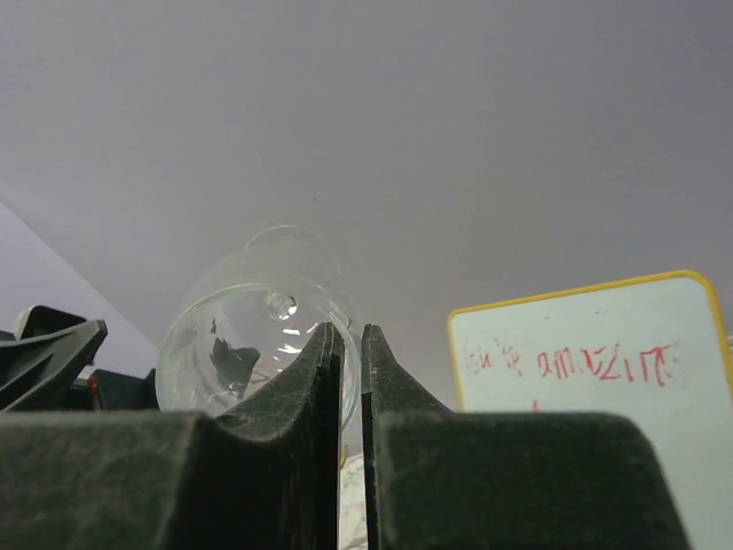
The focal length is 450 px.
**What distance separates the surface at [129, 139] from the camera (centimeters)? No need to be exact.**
70 cm

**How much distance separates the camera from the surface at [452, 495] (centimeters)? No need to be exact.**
3 cm

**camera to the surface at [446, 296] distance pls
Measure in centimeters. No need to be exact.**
72 cm

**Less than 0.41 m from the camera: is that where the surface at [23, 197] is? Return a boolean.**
false

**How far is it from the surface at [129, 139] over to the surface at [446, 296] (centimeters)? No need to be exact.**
56 cm

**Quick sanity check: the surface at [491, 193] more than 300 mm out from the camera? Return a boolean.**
true

